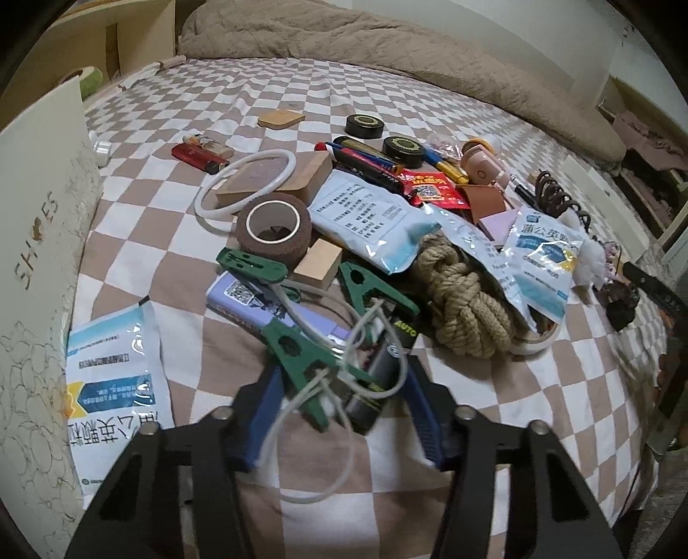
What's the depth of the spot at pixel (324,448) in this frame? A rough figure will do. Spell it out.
Ten centimetres
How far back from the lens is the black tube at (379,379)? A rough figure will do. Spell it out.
Twelve centimetres
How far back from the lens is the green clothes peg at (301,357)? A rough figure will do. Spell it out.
Eleven centimetres
